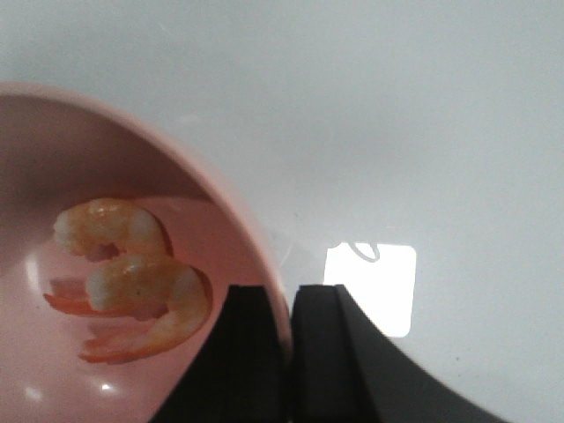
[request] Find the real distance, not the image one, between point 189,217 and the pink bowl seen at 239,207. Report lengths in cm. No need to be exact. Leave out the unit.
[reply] 5
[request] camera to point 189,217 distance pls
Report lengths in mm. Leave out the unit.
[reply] 161
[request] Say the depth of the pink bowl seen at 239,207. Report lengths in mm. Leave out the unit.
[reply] 210
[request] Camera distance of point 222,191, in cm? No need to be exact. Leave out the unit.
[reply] 21
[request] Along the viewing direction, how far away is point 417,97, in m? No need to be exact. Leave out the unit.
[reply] 0.21
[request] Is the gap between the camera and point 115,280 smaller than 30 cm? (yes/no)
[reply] yes
